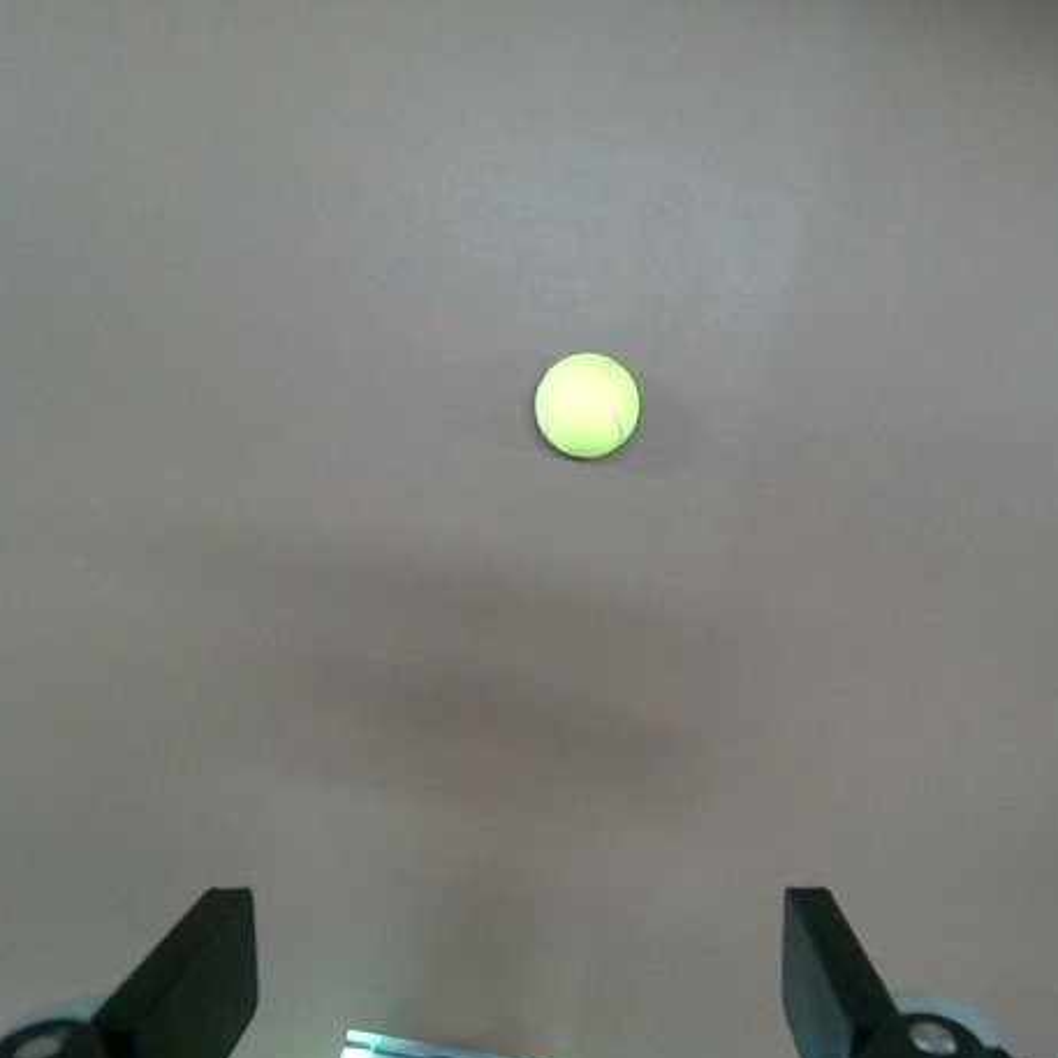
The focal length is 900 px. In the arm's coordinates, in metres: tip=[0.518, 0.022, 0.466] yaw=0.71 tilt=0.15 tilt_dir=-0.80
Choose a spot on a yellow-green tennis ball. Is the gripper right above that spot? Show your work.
Yellow-green tennis ball: pixel (589, 392)
Where the gripper would land: (556, 491)
Error right in the image ~ 0.022 m
Error up in the image ~ 0.070 m
Image right, in the arm's axes = (cos(yaw), sin(yaw)) = (cos(0.71), sin(0.71)) = (0.758, 0.652)
Image up, in the arm's axes = (-sin(yaw), cos(yaw)) = (-0.652, 0.758)
Move = error right * image right + error up * image up = 0.022 * (0.758, 0.652) + 0.070 * (-0.652, 0.758) = (-0.029, 0.067) m
Target = tip + move = (0.518, 0.022) + (-0.029, 0.067) = (0.489, 0.089) m
Length of the move = sqrt((-0.029)**2 + 0.067**2) = 0.073 m
Lined up (within 0.02 m)? 0.073 >= 0.02, so no
